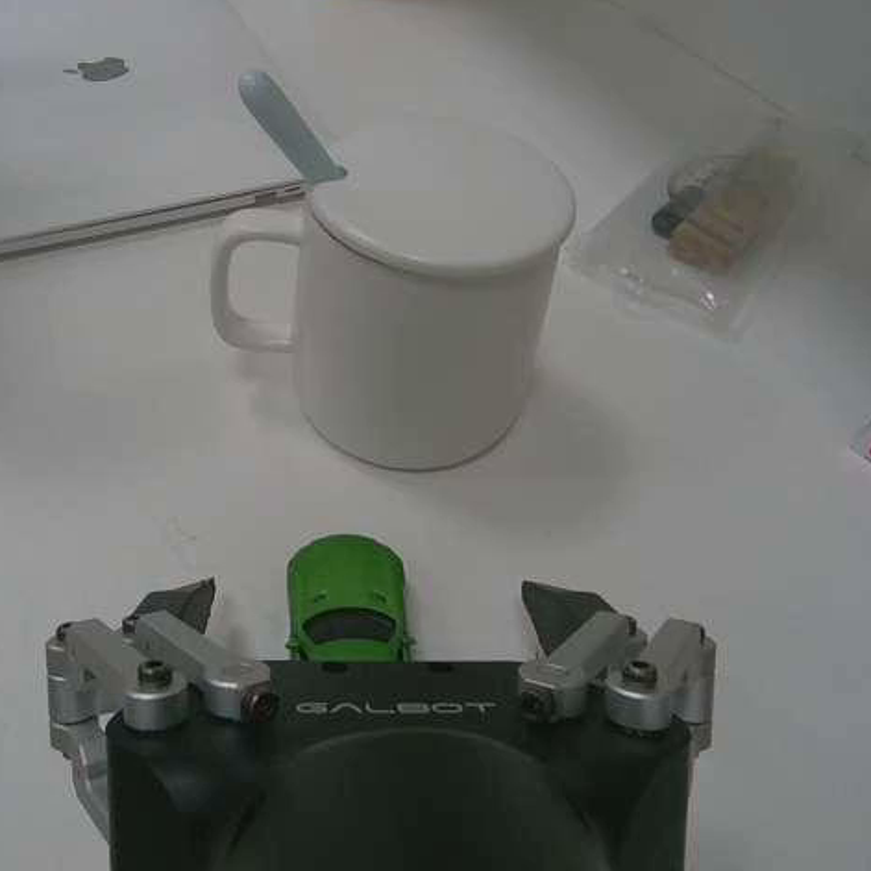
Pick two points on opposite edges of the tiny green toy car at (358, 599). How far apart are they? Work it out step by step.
Physical size ≈ 3.5 cm
Edge pixels: (289, 599), (405, 599)
Size in pixels = 405 - 289 = 116 px
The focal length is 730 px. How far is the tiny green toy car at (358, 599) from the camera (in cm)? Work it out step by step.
Distance from the camera = focal length * physical size / size in pixels = 730 * 3.5 / 116 = 22.0 cm
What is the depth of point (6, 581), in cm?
23.7
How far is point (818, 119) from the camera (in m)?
0.448
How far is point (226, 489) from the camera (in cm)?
26.3
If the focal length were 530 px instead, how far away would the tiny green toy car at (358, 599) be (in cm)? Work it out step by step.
Distance from the camera = focal length * physical size / size in pixels = 530 * 3.5 / 116 = 16.0 cm
